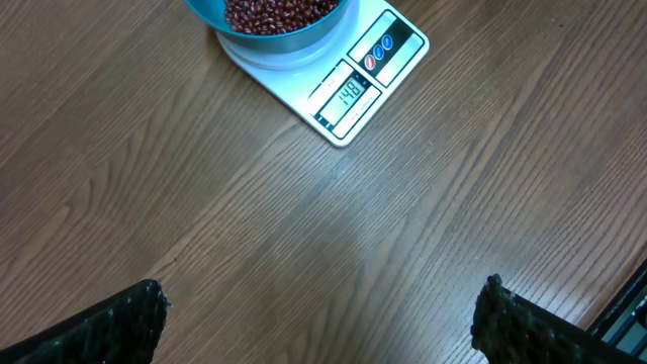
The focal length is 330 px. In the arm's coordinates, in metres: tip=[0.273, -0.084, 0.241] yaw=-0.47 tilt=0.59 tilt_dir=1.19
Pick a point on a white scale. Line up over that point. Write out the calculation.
White scale: pixel (336, 79)
Spot straight below the gripper: (337, 246)
Error right in the image ≈ -0.002 m
Error up in the image ≈ 0.172 m
Image right, in the arm's axes = (cos(yaw), sin(yaw)) = (cos(-0.47), sin(-0.47)) = (0.892, -0.453)
Image up, in the arm's axes = (-sin(yaw), cos(yaw)) = (0.453, 0.892)
Move = error right × image right + error up × image up = -0.002 × (0.892, -0.453) + 0.172 × (0.453, 0.892) = (0.076, 0.154) m
Target = tip + move = (0.273, -0.084) + (0.076, 0.154) = (0.349, 0.070) m
Distance to move = √(0.076² + 0.154²) = 0.172 m
Lined up to begin with (within 0.02 m)? 0.172 ≥ 0.02, so no
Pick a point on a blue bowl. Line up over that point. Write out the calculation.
Blue bowl: pixel (288, 41)
Spot straight below the gripper: (337, 246)
Error right in the image ≈ -0.043 m
Error up in the image ≈ 0.179 m
Image right, in the arm's axes = (cos(yaw), sin(yaw)) = (cos(-0.47), sin(-0.47)) = (0.892, -0.453)
Image up, in the arm's axes = (-sin(yaw), cos(yaw)) = (0.453, 0.892)
Move = error right × image right + error up × image up = -0.043 × (0.892, -0.453) + 0.179 × (0.453, 0.892) = (0.043, 0.179) m
Target = tip + move = (0.273, -0.084) + (0.043, 0.179) = (0.316, 0.095) m
Distance to move = √(0.043² + 0.179²) = 0.184 m
Lined up to begin with (within 0.02 m)? 0.184 ≥ 0.02, so no
